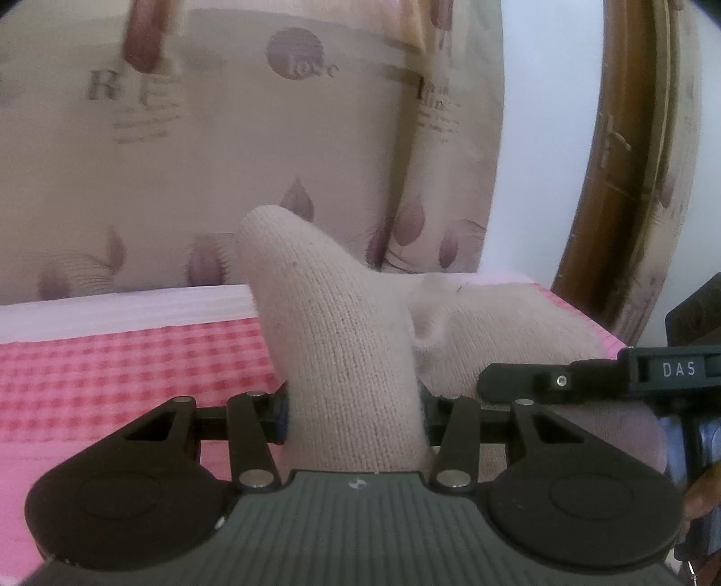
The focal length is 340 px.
Looking at this photo, what's the depth of the spot at x=188, y=321? Tell me briefly.
Roughly 371 mm.

Could you tell me how far apart the bed at x=113, y=361 and the curtain at x=203, y=180 really are? Tell me briefly.
My estimate is 249 mm.

What distance is the curtain at x=203, y=180 from the camera at? Tell me briefly.
Somewhere near 388 mm.

